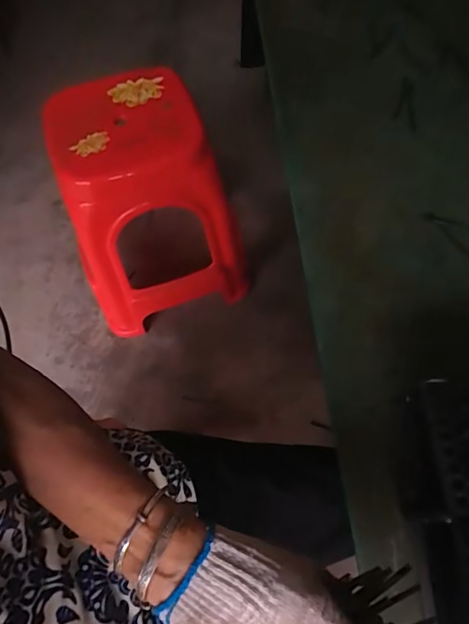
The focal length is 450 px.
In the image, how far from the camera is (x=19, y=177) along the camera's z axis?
4.761 feet

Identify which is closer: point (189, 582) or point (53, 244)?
point (189, 582)

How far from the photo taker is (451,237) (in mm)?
529

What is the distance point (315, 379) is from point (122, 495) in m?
0.78

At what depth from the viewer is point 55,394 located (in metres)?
0.34

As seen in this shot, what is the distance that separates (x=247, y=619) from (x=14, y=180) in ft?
4.96

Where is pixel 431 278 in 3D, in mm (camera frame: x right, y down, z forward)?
(214, -37, 494)

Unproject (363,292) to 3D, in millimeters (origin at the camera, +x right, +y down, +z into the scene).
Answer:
(141, -21, 494)

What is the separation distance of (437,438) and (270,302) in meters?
0.84

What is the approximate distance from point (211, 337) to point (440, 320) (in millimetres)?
720

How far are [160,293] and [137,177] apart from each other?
288 millimetres

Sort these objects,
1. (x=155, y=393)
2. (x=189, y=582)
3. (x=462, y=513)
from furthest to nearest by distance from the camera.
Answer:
(x=155, y=393) → (x=462, y=513) → (x=189, y=582)

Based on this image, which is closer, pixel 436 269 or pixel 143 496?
pixel 143 496

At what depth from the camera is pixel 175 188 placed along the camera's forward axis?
2.748 feet

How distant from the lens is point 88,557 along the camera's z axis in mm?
340

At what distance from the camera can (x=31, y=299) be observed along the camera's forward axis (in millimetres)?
1255

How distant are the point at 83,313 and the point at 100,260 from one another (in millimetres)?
300

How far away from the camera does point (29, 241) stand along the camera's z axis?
132.6 centimetres

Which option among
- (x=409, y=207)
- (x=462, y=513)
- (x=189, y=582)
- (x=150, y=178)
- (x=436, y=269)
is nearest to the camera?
(x=189, y=582)

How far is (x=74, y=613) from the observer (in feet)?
1.02

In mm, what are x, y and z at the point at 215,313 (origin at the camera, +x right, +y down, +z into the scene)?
(-48, 5, 1163)

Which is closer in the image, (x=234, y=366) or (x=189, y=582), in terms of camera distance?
(x=189, y=582)

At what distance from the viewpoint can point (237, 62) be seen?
1597 mm
